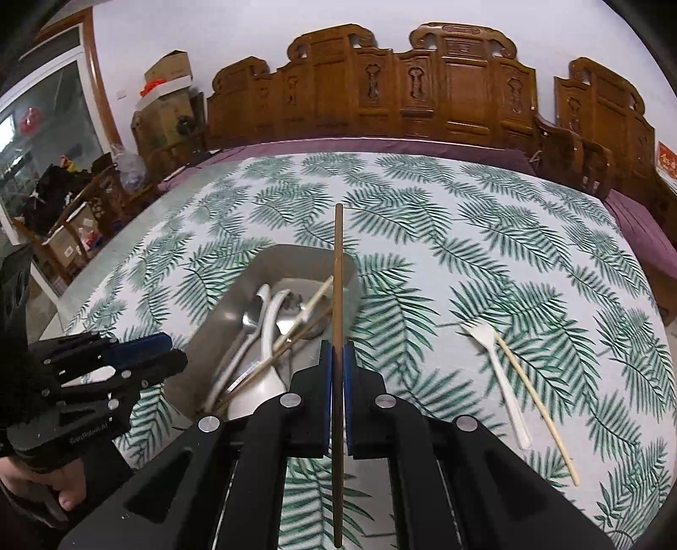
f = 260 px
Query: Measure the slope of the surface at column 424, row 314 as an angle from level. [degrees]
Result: 0 degrees.
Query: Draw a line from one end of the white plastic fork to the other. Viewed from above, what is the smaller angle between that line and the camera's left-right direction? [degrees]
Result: 76 degrees.
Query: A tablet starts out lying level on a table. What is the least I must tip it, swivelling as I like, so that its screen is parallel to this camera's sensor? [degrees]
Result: 47 degrees.
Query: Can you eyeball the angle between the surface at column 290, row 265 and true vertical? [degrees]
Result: 3 degrees.
